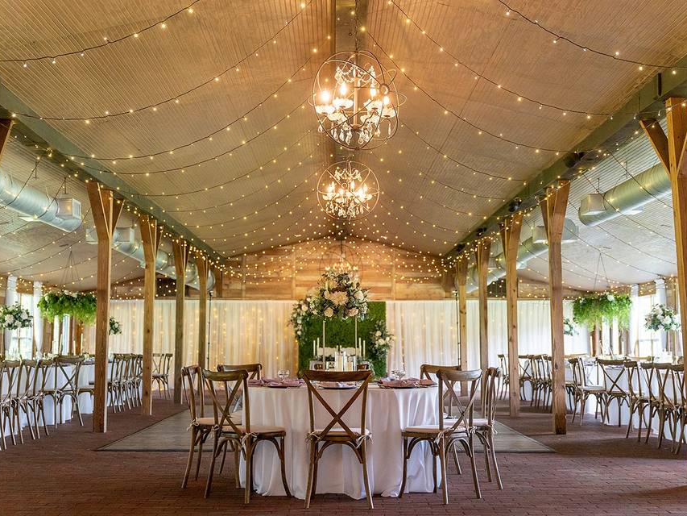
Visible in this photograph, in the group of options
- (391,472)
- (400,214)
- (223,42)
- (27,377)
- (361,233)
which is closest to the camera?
(391,472)

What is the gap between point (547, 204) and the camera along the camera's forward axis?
10466 mm

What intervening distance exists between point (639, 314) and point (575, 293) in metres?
2.49

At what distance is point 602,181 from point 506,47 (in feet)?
15.6

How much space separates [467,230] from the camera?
16.0 metres

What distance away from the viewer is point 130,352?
20.5 metres

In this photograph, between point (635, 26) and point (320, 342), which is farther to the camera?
point (320, 342)

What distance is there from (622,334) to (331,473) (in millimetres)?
15646

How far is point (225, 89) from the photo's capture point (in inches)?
345

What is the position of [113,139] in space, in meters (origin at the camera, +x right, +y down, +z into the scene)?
(-2.95, -1.52, 9.17)

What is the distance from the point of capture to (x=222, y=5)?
6.92 m

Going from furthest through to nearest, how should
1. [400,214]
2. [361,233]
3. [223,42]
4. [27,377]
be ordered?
1. [361,233]
2. [400,214]
3. [27,377]
4. [223,42]

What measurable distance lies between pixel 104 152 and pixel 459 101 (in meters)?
4.69

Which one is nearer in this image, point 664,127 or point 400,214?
point 664,127

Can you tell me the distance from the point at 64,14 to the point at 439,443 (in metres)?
4.85

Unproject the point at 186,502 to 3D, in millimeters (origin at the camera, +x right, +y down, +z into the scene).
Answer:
(-1257, 1956, 5736)

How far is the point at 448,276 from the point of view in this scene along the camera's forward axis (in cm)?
2041

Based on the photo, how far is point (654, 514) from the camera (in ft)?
17.4

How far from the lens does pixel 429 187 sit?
1324cm

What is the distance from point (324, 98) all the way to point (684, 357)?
13.3 feet

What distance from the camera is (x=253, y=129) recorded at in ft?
34.4

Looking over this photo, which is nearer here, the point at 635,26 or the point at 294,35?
the point at 635,26

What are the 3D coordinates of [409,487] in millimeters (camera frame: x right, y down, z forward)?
(564, 1956, 6122)
